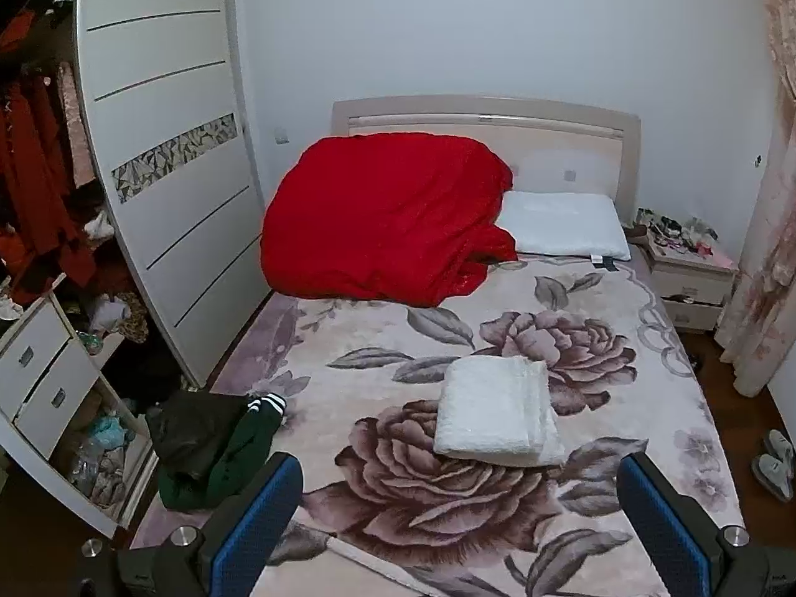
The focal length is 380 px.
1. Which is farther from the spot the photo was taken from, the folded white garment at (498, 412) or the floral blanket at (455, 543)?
folded white garment
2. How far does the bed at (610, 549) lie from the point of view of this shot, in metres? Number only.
0.610
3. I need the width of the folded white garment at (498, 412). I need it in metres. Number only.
0.246
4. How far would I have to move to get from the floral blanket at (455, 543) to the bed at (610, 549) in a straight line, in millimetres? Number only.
304
